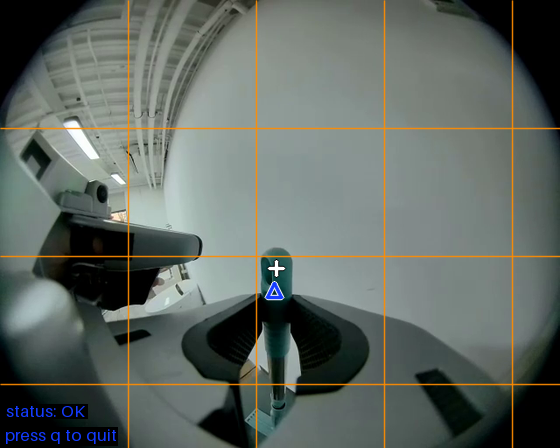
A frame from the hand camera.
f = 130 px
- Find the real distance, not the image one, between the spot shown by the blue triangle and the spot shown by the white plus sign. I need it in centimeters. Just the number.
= 1.8
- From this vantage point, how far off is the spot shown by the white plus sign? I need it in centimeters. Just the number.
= 9.5
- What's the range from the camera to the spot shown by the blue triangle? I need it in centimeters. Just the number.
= 9.5
